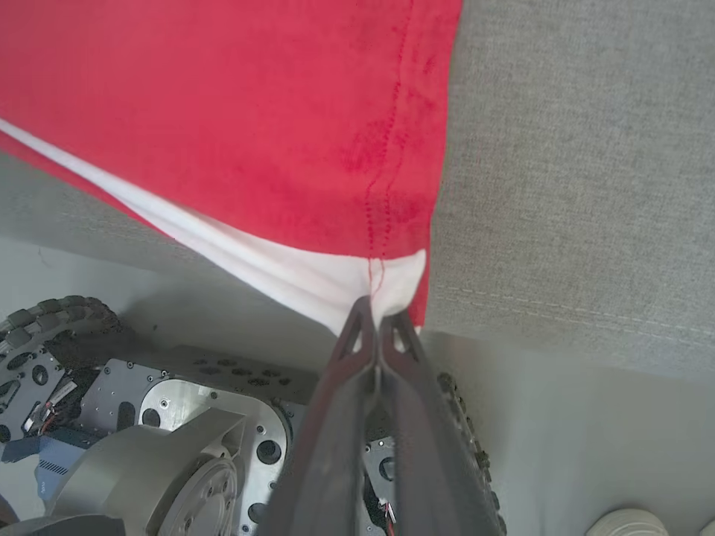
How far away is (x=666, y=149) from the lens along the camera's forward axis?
0.118m

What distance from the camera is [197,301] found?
442mm

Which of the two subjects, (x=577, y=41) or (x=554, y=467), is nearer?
(x=577, y=41)

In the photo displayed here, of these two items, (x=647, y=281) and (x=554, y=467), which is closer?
(x=647, y=281)

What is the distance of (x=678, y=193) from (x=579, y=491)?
38.6cm

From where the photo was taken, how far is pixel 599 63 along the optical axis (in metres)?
0.120

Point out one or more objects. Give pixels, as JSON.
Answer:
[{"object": "garment", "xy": [247, 112]}]

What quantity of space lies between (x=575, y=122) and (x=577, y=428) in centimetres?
37.3

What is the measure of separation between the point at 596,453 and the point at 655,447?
7.5cm

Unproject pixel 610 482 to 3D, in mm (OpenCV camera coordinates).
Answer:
(276, 234, 355)

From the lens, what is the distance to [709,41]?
0.114 metres

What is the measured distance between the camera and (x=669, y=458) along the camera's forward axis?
0.367m

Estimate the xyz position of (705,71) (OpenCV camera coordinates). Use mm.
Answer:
(115, -66, 112)

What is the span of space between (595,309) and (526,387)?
286 mm

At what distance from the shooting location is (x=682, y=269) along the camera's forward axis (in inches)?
4.86

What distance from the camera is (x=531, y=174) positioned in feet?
0.427

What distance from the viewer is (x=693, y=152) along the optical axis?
0.380 ft
